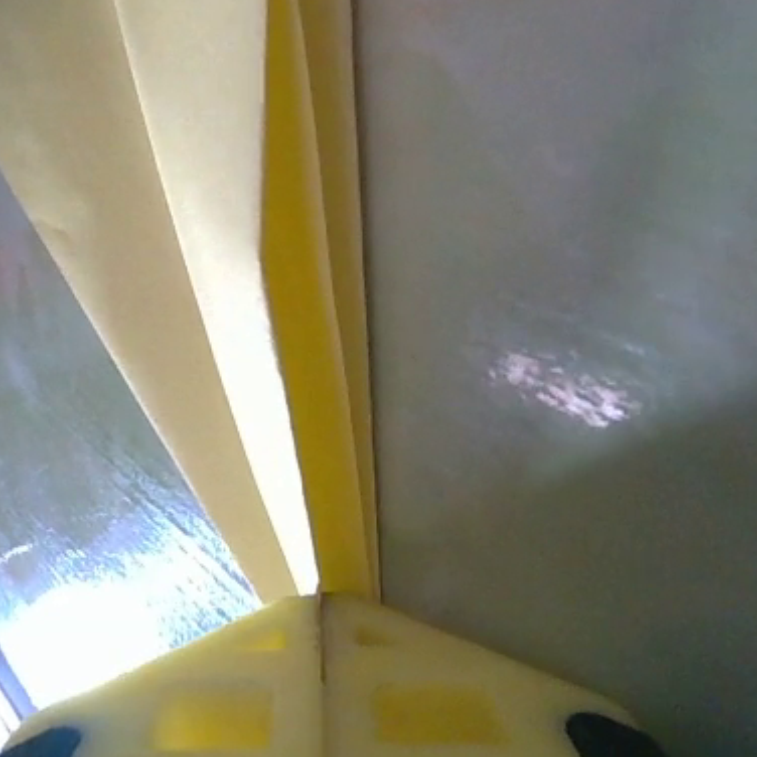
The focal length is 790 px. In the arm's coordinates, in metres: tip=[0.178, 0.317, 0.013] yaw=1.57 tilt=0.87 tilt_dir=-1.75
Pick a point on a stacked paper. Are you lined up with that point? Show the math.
Stacked paper: at (204, 145)
Going straight down, the gripper lands at: (346, 620)
Error right in the image ≈ -0.015 m
Error up in the image ≈ 0.057 m
Image right, in the arm's axes = (cos(yaw), sin(yaw)) = (cos(1.57), sin(1.57)) = (0.001, 1.000)
Image up, in the arm's axes = (-sin(yaw), cos(yaw)) = (-1.000, 0.001)
Move = error right × image right + error up × image up = -0.015 × (0.001, 1.000) + 0.057 × (-1.000, 0.001) = (-0.057, -0.015) m
Goal = tip + move = (0.178, 0.317) + (-0.057, -0.015) = (0.121, 0.302) m
Length of the move = √((-0.057)² + (-0.015)²) = 0.059 m
Lined up (within 0.02 m)? 0.059 ≥ 0.02, so no
